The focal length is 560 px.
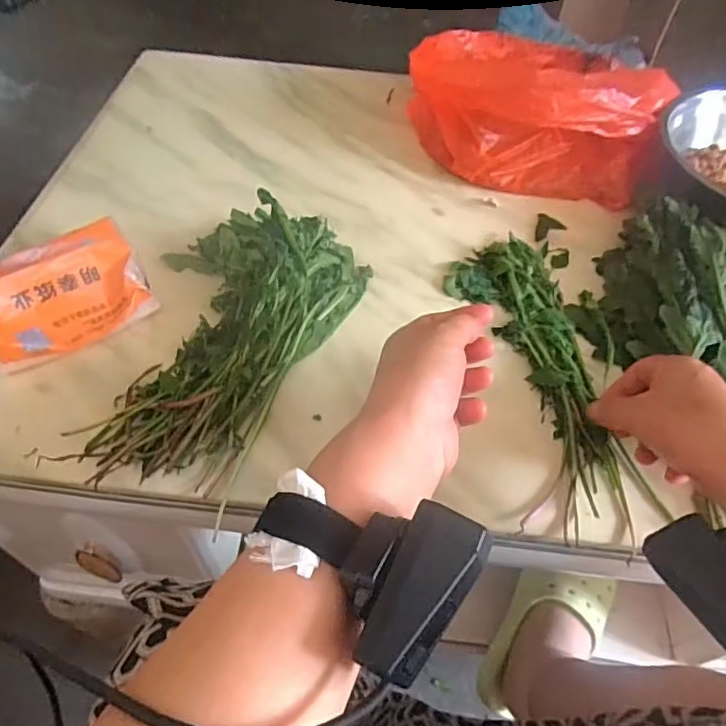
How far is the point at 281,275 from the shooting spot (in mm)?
466

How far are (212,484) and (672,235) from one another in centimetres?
45.3

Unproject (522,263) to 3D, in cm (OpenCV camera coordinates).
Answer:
(15.0, -9.4, 52.8)

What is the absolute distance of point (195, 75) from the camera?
2.382ft

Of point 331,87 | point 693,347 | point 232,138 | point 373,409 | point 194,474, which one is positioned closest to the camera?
point 373,409

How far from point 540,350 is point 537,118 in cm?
24.9

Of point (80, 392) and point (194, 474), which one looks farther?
point (80, 392)

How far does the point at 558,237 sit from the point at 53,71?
1715mm

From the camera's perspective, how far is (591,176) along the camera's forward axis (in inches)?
23.93

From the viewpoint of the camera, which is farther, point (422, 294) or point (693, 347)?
point (422, 294)

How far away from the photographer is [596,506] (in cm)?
40.4

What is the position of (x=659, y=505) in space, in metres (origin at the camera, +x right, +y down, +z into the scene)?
(0.216, 0.104, 0.409)

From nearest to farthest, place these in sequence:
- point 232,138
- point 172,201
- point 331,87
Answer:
point 172,201 → point 232,138 → point 331,87

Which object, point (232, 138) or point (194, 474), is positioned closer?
point (194, 474)

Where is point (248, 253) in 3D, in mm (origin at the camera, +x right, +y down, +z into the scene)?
(-99, -94, 483)

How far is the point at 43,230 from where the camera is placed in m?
0.554

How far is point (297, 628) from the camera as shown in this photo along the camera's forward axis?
8.85 inches

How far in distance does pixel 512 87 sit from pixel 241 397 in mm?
410

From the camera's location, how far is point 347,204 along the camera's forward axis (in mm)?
597

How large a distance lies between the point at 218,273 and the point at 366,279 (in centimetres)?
13.9

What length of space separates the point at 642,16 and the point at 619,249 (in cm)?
93.2

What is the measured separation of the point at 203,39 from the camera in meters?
1.861

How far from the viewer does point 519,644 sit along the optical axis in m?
0.639
